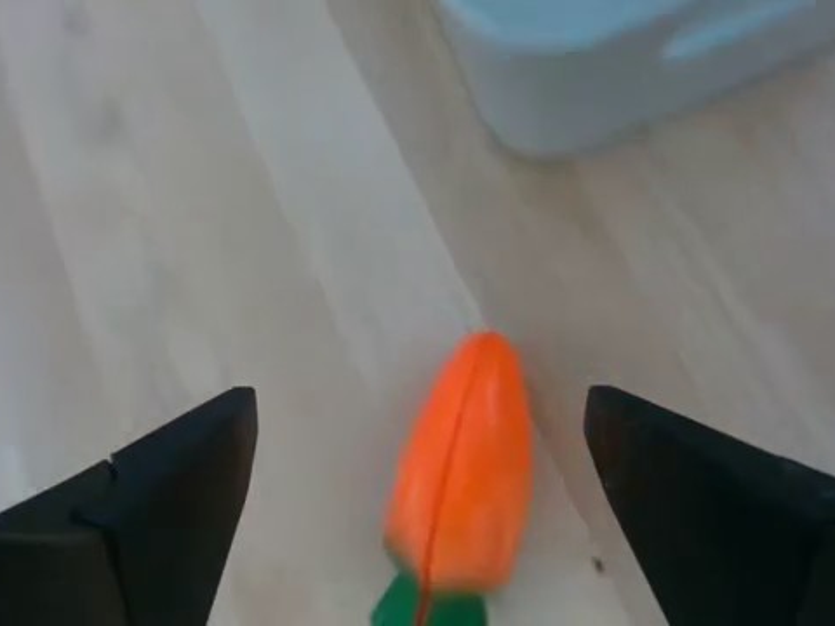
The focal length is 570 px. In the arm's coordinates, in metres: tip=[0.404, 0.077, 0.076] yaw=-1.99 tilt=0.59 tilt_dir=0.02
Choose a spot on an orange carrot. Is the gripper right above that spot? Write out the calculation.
Orange carrot: at (461, 468)
Spot straight below the gripper: (461, 419)
Gap right in the picture ≈ 0.000 m
Gap up in the picture ≈ -0.013 m
Picture right, in the arm's axes = (cos(yaw), sin(yaw)) = (cos(-1.99), sin(-1.99)) = (-0.407, -0.913)
Picture up, in the arm's axes = (-sin(yaw), cos(yaw)) = (0.913, -0.407)
Move = gap right · picture right + gap up · picture up = 0.000 · (-0.407, -0.913) + (-0.013) · (0.913, -0.407) = (-0.012, 0.005) m
Goal = tip + move = (0.404, 0.077) + (-0.012, 0.005) = (0.392, 0.082) m
Length of the move = √((-0.012)² + 0.005²) = 0.013 m
Lined up (within 0.02 m)? 0.013 < 0.02, so yes
